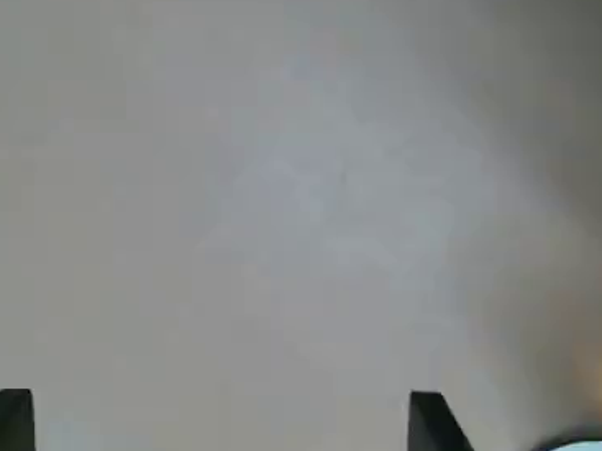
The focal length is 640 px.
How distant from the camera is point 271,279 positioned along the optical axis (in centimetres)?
58.7

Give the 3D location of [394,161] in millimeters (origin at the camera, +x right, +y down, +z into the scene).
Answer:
(76, -53, 527)

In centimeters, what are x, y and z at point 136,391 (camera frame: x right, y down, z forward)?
(-17.1, 17.2, 66.0)

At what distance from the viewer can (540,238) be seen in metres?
0.55

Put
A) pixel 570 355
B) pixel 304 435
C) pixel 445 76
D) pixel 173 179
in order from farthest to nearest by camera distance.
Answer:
pixel 304 435
pixel 570 355
pixel 173 179
pixel 445 76

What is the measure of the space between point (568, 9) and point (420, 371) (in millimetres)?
346

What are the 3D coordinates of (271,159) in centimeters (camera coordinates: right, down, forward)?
(-2.5, -5.5, 53.3)

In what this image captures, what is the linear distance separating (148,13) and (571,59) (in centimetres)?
32.3

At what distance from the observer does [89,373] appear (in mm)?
653

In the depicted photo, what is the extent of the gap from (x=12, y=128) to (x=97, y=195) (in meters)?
0.09

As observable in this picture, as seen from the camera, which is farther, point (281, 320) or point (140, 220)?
point (281, 320)

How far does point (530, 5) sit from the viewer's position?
1.527 feet

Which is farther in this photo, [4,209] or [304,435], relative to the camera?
[304,435]

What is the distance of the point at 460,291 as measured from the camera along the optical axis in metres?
0.58

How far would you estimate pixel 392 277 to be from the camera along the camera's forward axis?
0.58 m

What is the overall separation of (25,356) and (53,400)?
2.43 inches

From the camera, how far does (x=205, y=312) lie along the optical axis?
609 mm

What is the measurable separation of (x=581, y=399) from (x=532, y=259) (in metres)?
0.17

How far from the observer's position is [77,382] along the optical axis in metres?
0.66

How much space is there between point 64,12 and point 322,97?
0.21 metres

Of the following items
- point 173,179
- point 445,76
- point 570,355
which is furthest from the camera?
point 570,355

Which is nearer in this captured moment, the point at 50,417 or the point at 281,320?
the point at 281,320

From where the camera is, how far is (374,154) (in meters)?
0.53
